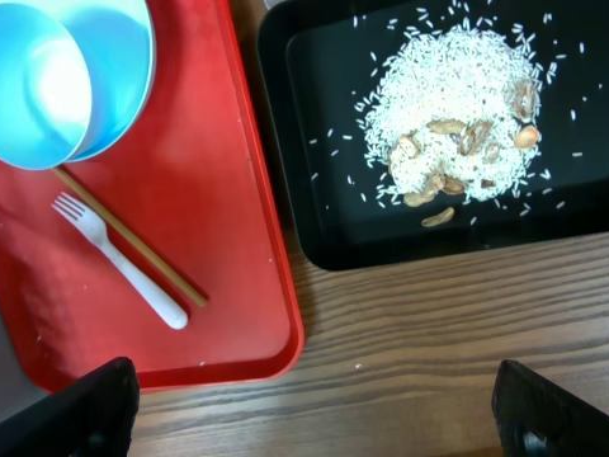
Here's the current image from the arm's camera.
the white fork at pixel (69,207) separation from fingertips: 0.36 m
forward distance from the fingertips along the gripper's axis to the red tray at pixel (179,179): 0.26 m
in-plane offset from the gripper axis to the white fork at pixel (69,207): 0.22 m to the left, 0.07 m down
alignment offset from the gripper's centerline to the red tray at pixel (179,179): 0.12 m to the left, 0.04 m down
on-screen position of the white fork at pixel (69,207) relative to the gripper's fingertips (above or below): above
